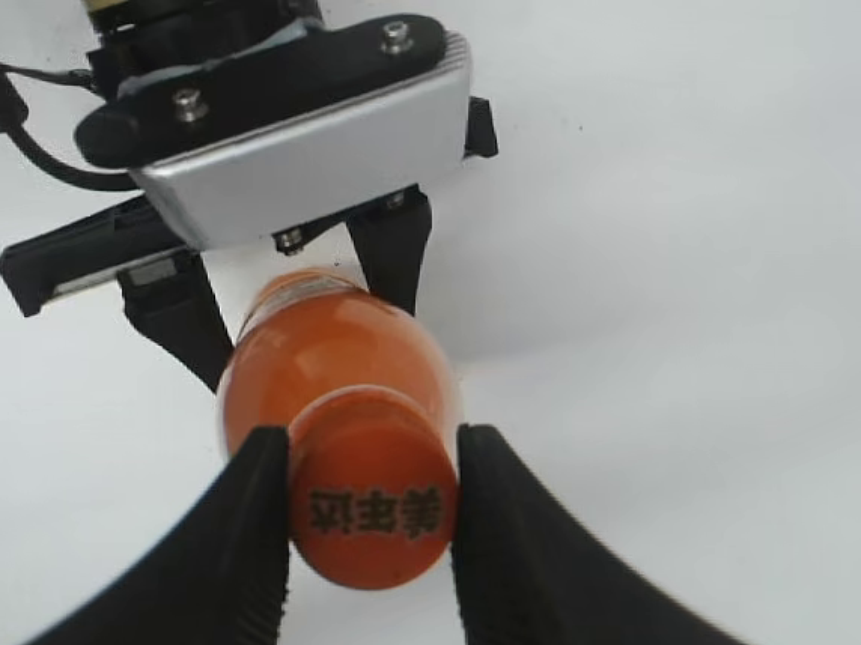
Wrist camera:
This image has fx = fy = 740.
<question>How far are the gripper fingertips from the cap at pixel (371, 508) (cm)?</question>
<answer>The gap is 0.4 cm.</answer>
